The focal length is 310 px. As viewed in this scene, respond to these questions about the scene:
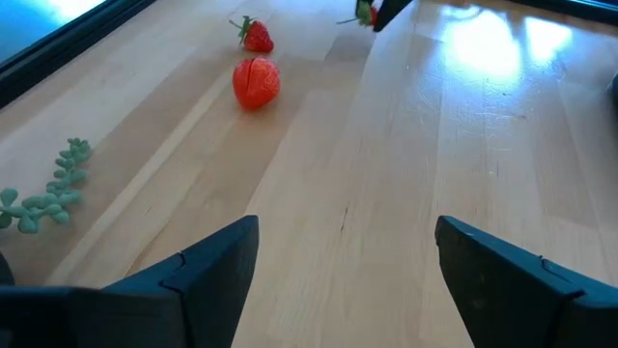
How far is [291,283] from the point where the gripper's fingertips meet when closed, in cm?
11.5

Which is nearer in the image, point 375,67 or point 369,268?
point 369,268

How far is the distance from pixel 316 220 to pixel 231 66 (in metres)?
0.21

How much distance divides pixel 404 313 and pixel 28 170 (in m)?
0.29

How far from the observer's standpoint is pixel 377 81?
14.29 inches

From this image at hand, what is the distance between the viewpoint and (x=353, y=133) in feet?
1.00

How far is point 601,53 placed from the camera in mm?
461

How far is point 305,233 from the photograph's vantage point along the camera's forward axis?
0.765 feet

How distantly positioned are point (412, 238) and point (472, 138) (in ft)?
0.47

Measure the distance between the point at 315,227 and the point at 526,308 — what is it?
18.1 cm

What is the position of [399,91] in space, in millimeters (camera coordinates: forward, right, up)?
(355, 99, 98)

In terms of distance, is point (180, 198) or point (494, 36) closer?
point (180, 198)

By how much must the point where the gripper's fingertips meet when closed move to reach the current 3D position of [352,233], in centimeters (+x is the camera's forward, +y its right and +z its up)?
(12.8, 2.1, -2.4)

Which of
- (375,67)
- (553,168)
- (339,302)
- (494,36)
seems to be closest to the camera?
(339,302)

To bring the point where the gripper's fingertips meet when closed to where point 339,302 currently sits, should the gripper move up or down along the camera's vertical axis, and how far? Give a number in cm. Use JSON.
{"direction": "down", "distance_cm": 6.3}

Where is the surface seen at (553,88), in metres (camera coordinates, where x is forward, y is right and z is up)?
(0.387, 0.303, 0.111)

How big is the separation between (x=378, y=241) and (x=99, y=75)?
31.1cm

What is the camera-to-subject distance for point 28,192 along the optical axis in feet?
0.73

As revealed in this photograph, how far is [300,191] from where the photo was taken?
255 mm

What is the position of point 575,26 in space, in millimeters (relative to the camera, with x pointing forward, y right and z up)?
(505, 431, 246)

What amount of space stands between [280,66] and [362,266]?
244mm

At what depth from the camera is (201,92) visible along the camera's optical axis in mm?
313

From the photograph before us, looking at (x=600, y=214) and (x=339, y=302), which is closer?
(x=339, y=302)

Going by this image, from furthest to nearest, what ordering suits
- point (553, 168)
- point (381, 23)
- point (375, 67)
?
point (375, 67)
point (381, 23)
point (553, 168)

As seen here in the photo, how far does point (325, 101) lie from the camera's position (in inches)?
12.94

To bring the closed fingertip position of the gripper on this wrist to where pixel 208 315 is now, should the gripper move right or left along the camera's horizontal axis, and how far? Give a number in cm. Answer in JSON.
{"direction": "left", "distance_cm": 3.3}

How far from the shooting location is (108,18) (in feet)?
1.17
